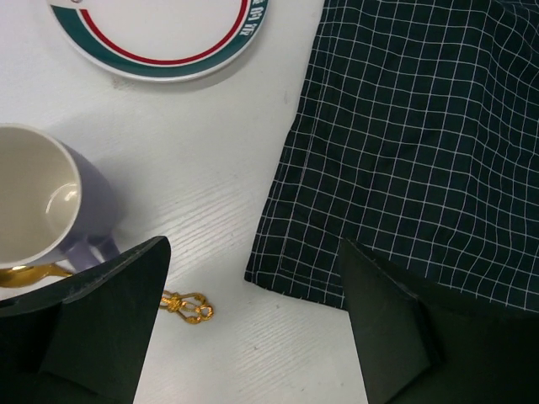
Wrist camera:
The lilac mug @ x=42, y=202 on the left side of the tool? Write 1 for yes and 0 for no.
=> 1
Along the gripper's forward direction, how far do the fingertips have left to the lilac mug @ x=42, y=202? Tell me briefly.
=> Roughly 9.3cm.
